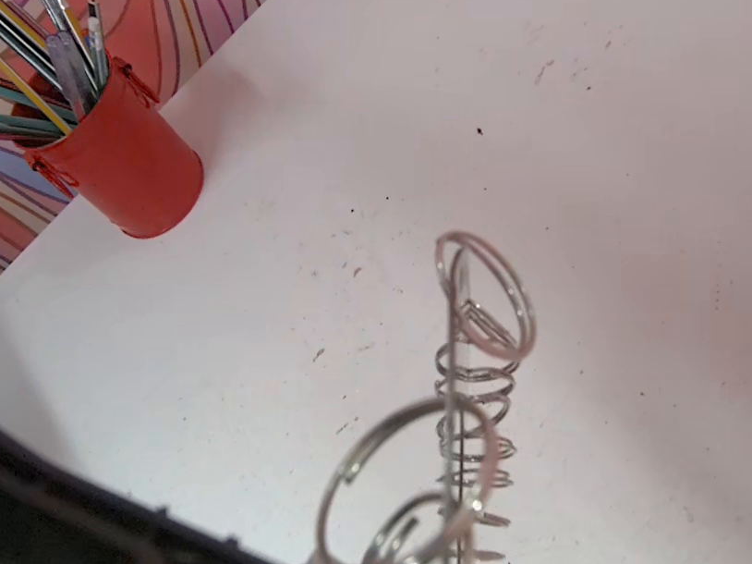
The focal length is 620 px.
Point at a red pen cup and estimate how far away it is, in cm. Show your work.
Location: (126, 160)
Edge pixels: (81, 195), (165, 122)
Apparent size = √((165 - 81)² + (195 - 122)²) = 111 px
Physical size ≈ 8.4 cm
Depth = focal length × physical size / apparent size = 620 × 8.4 / 111 = 46.9 cm
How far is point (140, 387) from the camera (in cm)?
48.0
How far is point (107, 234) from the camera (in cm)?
55.9
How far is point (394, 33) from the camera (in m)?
0.549
